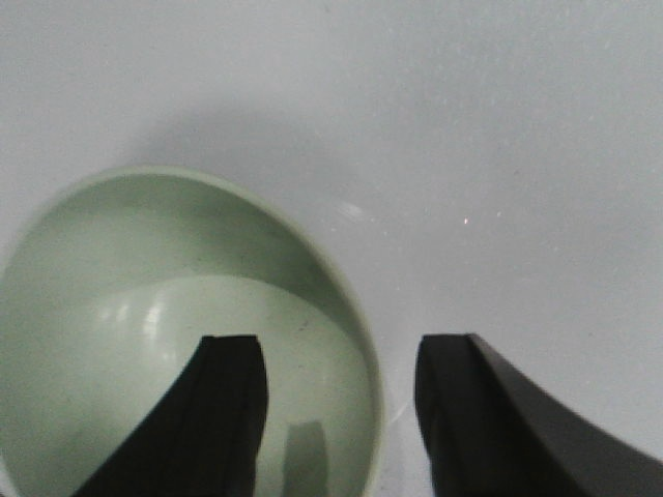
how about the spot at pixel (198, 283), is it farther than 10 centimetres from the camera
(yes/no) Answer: Yes
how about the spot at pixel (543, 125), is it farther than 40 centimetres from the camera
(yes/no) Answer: No
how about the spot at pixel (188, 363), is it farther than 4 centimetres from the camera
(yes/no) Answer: Yes
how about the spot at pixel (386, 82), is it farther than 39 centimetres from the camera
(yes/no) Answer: No
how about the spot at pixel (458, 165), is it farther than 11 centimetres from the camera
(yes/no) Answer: Yes
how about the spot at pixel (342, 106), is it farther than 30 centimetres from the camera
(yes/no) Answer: No
